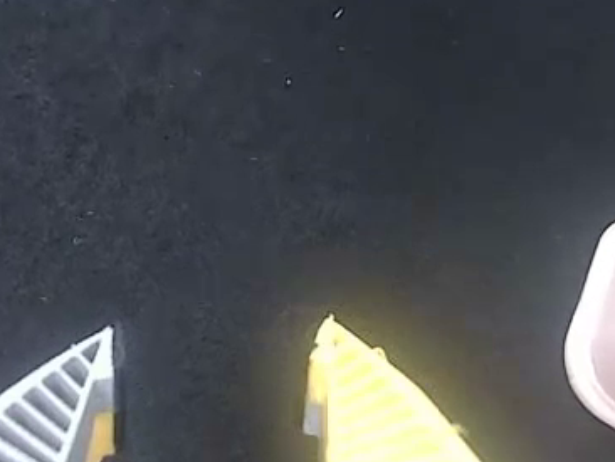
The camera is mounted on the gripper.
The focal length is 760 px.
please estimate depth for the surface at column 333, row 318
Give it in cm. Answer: 21.3 cm
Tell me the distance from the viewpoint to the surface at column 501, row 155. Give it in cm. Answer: 25.1 cm
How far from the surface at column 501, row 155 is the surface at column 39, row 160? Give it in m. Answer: 0.142 m
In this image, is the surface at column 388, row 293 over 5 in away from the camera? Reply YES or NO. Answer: YES
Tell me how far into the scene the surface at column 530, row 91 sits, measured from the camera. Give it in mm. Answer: 263 mm
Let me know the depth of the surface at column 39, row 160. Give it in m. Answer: 0.199 m
